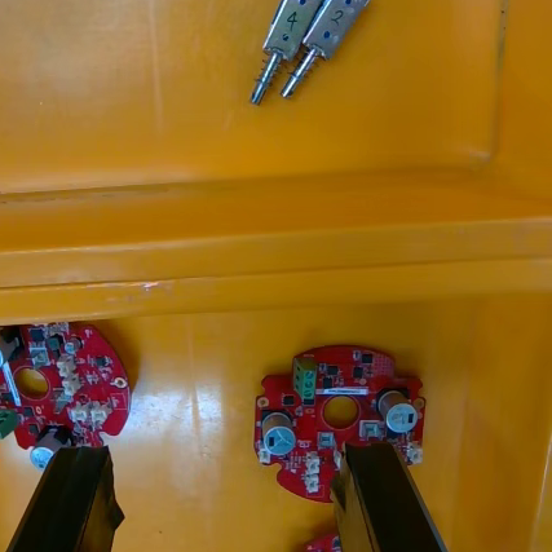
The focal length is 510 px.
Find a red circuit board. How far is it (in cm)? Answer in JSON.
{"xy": [316, 456], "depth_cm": 27.2}
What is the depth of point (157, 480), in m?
0.294
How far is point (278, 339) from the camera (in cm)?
26.5
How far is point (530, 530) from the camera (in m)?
0.224
